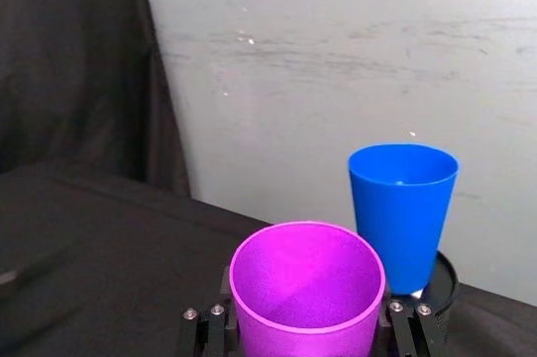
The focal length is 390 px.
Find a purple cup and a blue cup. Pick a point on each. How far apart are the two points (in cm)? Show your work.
Purple cup: pixel (307, 281), depth ≈ 16.0 cm
Blue cup: pixel (412, 195), depth ≈ 20.5 cm
Gap in the image plane ≈ 6.7 cm
Depth gap = 20.5 - 16.0 = 4.5 cm
Distance = sqrt(gap in the image plane^2 + depth gap^2) = sqrt(6.7^2 + 4.5^2) = 8.1 cm
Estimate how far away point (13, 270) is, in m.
0.448
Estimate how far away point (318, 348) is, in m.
0.112
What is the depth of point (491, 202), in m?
0.591
